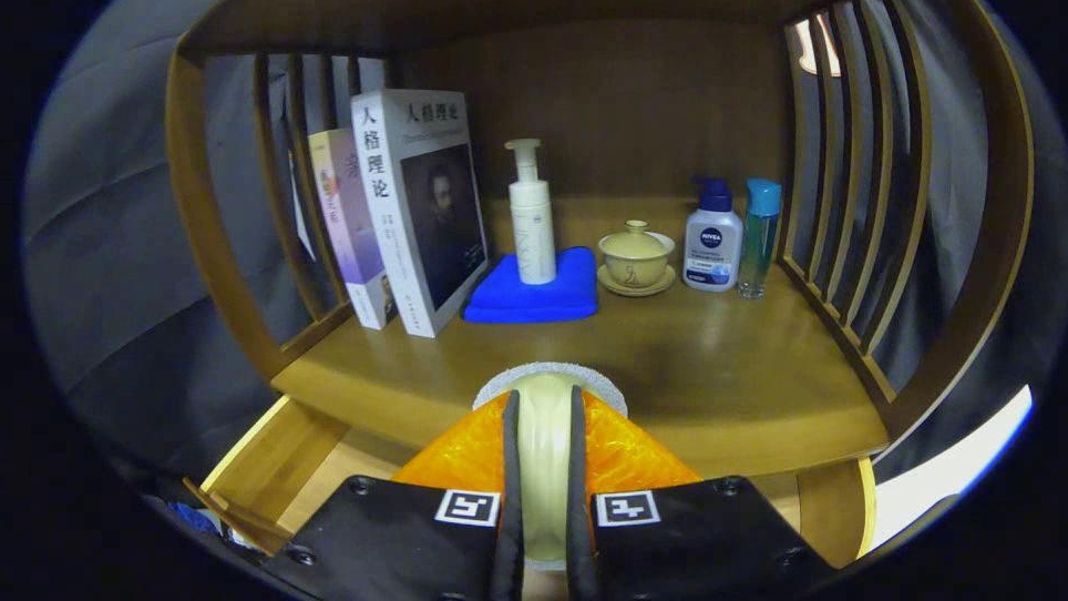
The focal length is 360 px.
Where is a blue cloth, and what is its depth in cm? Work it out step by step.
Position in the image: (507, 302)
Edges: (474, 291), (595, 281)
Apparent size = sqrt((595 - 474)^2 + (291 - 281)^2) = 121 px
Actual size ≈ 12.9 cm
Distance = focal length * actual size / apparent size = 360 * 12.9 / 121 = 38.4 cm
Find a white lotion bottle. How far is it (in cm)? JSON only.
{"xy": [532, 224], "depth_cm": 38.6}
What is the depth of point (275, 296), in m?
0.662
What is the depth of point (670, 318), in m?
0.343
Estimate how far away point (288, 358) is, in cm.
28.6
